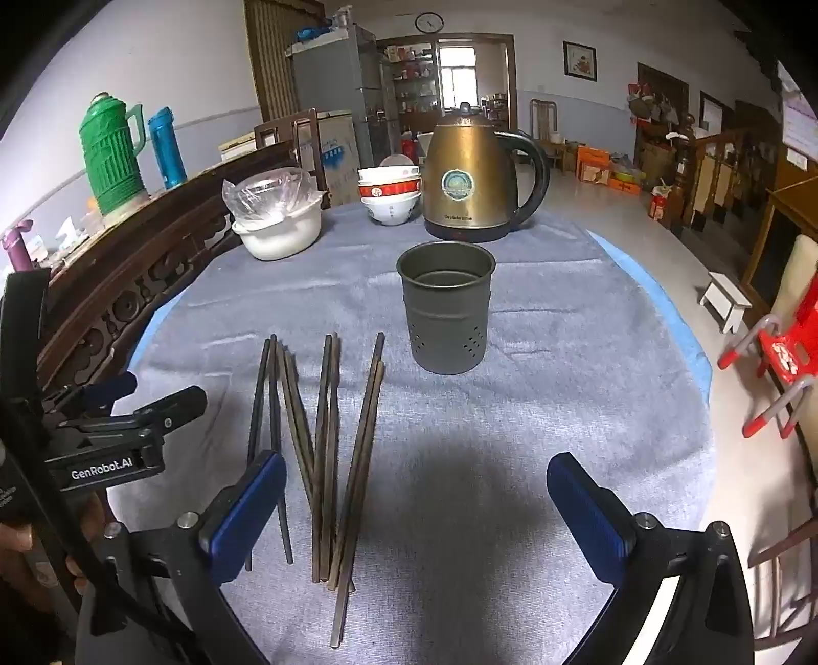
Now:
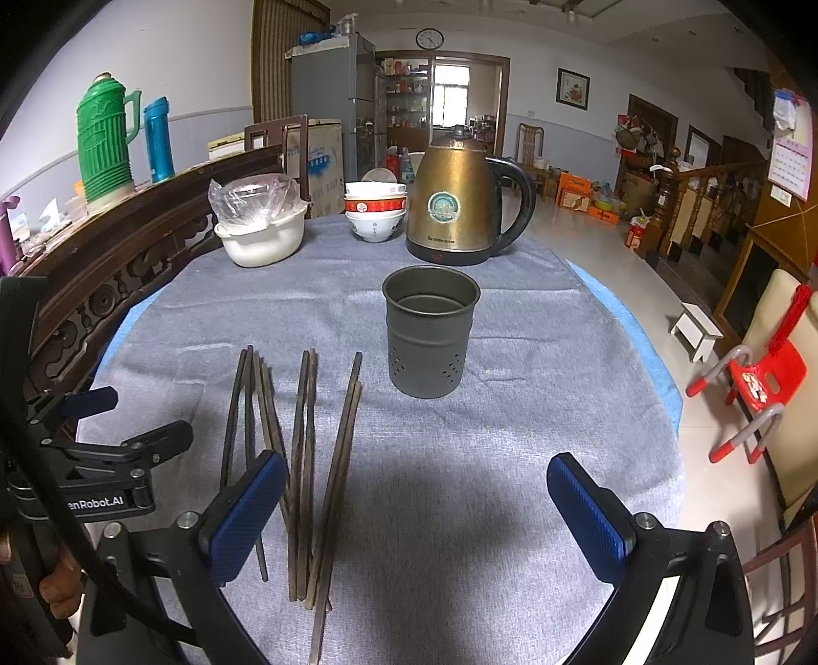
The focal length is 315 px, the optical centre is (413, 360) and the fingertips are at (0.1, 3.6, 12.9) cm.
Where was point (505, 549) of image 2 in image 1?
[531, 525]
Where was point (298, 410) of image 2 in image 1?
[322, 393]
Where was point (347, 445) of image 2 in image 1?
[371, 425]
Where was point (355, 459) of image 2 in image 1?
[379, 439]
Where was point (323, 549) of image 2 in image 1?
[347, 529]
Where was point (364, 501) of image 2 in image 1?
[388, 480]
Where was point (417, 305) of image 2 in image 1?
[433, 280]
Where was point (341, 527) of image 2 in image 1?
[365, 507]
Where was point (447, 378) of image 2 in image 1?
[468, 352]
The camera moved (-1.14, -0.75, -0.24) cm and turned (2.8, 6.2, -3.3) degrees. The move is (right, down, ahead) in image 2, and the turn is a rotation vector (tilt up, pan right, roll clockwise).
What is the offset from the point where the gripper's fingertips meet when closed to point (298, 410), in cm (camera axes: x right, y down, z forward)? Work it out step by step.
In image 1: (322, 393)
Lens distortion: too large to triangulate
Depth ≈ 27.4 cm
Right of the camera ≈ -10.6 cm
Down from the camera ≈ 4.6 cm
From the fingertips = (right, down, depth) - fingertips = (-10.6, 4.6, 27.4) - (0.1, 3.6, 12.9) = (-10.7, 1.0, 14.5) cm
Between the fingers? no
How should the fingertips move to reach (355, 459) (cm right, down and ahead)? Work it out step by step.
In image 1: (379, 439)
Lens distortion: too large to triangulate
Depth ≈ 24.7 cm
Right of the camera ≈ -4.8 cm
Down from the camera ≈ 8.1 cm
From the fingertips = (right, down, depth) - fingertips = (-4.8, 8.1, 24.7) - (0.1, 3.6, 12.9) = (-4.9, 4.5, 11.8) cm
Between the fingers? no
